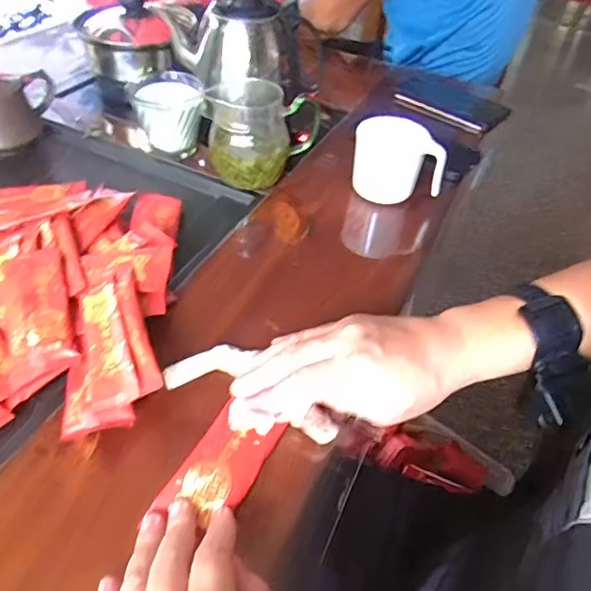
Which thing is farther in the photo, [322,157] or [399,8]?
[399,8]

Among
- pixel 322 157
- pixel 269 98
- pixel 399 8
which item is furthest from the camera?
pixel 399 8

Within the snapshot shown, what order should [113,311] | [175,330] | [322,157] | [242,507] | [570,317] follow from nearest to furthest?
[242,507]
[570,317]
[113,311]
[175,330]
[322,157]

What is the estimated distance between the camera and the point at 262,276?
1.550 ft

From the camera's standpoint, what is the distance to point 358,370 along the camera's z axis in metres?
0.34

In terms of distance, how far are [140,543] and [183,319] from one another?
192 mm

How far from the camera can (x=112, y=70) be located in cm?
67.6

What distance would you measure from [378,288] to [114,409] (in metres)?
0.25

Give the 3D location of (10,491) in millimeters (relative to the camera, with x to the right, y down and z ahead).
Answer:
(-174, 120, 302)

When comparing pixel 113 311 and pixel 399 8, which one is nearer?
pixel 113 311

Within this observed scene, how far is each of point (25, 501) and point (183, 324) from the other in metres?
0.18

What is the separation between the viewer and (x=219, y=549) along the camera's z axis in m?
0.26

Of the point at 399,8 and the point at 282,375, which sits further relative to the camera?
the point at 399,8

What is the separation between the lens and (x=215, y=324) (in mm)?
437

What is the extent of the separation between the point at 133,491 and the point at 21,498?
6.5 centimetres

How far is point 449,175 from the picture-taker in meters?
0.60

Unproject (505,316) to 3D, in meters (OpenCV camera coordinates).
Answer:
(0.150, 0.015, 0.352)

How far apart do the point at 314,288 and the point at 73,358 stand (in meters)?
0.22

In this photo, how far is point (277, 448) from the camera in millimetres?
343

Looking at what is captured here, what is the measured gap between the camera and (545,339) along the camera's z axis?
13.56 inches

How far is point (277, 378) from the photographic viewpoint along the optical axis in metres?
0.35

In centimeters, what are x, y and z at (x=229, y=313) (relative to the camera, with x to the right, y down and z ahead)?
(-6.0, 1.6, 44.8)

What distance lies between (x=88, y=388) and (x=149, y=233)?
0.17 meters
